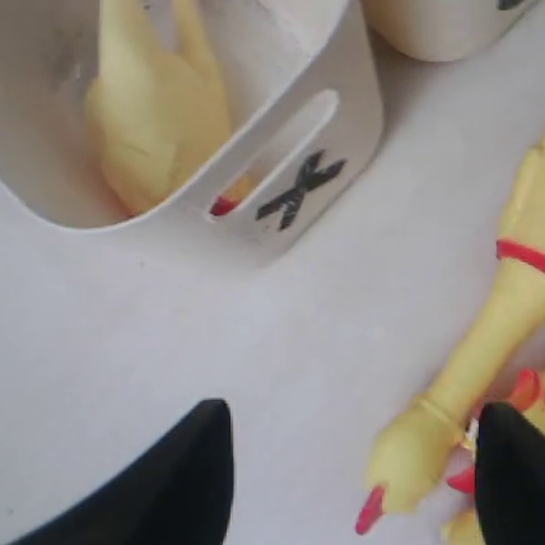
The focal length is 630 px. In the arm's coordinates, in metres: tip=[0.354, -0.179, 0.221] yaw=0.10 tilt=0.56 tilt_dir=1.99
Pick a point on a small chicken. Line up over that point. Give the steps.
Small chicken: pixel (157, 113)
Where the gripper would land: (427, 408)
Error right in the picture ≈ -0.140 m
Error up in the picture ≈ 0.153 m
Picture right, in the arm's axes = (cos(yaw), sin(yaw)) = (cos(0.10), sin(0.10)) = (0.995, 0.100)
Picture up, in the arm's axes = (-sin(yaw), cos(yaw)) = (-0.100, 0.995)
Move = error right × picture right + error up × picture up = -0.140 × (0.995, 0.100) + 0.153 × (-0.100, 0.995) = (-0.155, 0.138) m
Target = tip + move = (0.354, -0.179) + (-0.155, 0.138) = (0.199, -0.041) m
Distance to move = √((-0.155)² + 0.138²) = 0.208 m
Lined up before moving (within 0.02 m)? 0.208 ≥ 0.02, so no
